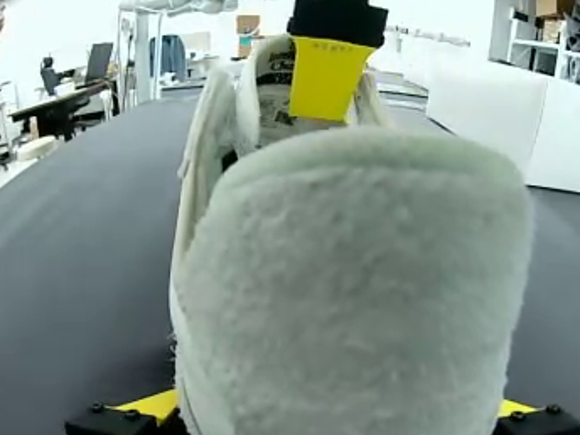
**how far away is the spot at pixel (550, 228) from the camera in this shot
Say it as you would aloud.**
Two hundred sixty-nine millimetres.

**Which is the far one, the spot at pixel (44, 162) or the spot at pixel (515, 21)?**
The spot at pixel (515, 21).

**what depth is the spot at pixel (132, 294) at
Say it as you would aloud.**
One hundred eighty-three millimetres.

